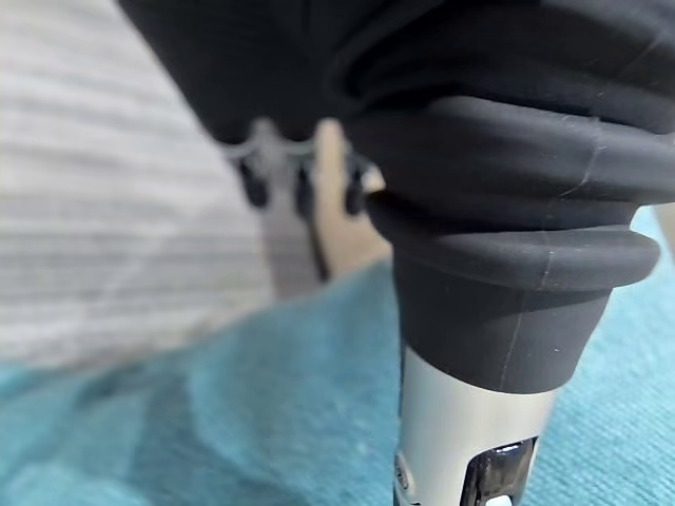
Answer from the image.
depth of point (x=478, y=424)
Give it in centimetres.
7.2 cm

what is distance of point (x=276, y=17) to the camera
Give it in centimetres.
6.1 cm

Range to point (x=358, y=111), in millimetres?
65 mm

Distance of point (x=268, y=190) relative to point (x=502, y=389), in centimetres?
11.2 cm

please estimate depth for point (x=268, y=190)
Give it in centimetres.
13.9 cm

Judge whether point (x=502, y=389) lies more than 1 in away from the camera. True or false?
true

